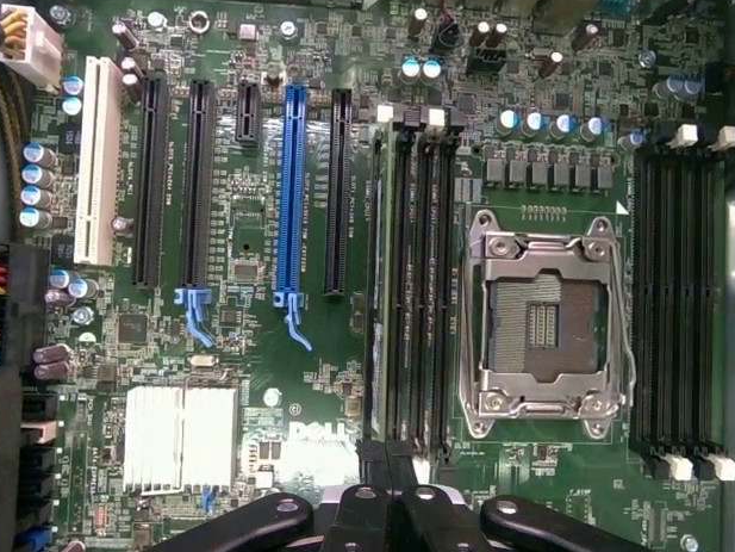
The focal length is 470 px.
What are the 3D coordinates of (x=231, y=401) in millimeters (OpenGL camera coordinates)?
(-58, -53, -198)

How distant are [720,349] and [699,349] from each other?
14mm

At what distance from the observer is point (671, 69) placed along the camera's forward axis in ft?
0.753

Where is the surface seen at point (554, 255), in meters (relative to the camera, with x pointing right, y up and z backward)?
(0.085, 0.009, -0.213)

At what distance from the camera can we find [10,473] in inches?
6.67

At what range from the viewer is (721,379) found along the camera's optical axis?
0.222m

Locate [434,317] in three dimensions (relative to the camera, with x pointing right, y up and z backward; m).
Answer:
(0.030, -0.019, -0.212)

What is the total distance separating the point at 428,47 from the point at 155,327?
0.586 ft

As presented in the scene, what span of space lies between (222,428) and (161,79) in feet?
0.500

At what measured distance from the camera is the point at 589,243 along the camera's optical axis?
0.708 ft

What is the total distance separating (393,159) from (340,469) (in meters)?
0.142

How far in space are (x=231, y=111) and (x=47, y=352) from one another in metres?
0.129

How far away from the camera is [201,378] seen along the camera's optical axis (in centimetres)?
20.4

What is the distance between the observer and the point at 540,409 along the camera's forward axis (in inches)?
8.31

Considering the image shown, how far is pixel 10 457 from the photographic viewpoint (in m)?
0.169

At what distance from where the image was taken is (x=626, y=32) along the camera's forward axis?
0.748ft

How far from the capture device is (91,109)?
0.192 meters

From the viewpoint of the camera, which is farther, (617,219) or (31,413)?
(617,219)

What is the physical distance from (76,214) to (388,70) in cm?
14.9
